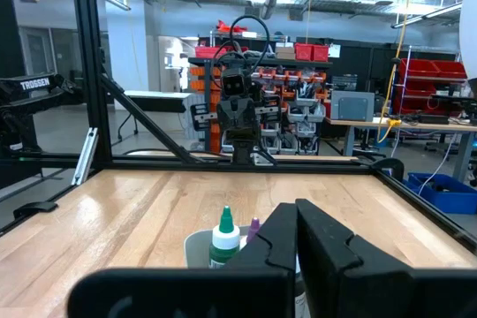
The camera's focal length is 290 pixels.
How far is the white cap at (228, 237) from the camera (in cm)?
29.0
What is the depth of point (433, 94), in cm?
356.8
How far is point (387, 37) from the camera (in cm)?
455.1
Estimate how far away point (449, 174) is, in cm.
296.3
